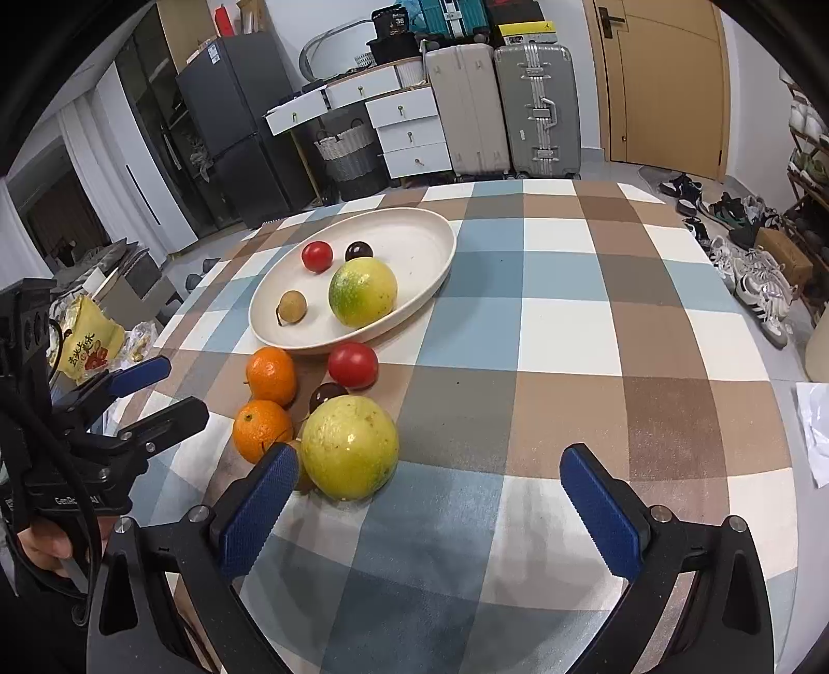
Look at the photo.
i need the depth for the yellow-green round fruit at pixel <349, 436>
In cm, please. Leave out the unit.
12.9
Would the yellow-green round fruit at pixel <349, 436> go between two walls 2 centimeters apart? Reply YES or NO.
NO.
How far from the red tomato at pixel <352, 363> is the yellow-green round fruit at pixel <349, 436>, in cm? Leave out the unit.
6.5
